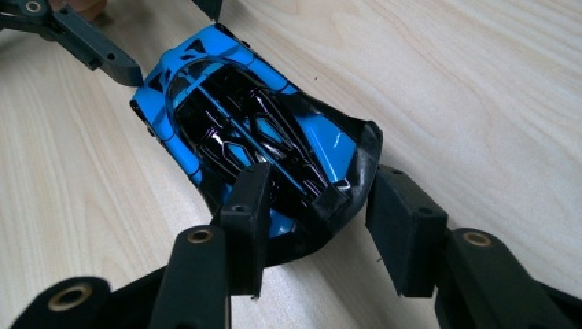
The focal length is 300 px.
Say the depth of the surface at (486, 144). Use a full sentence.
The estimated depth of the surface at (486, 144) from the camera is 12.2 cm.
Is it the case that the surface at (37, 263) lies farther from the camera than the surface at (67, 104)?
no
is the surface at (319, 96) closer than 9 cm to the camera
no
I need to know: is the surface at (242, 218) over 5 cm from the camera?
yes
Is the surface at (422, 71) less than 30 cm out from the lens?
yes
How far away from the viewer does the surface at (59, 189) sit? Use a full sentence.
From the lens, the surface at (59, 189) is about 18.2 cm away.
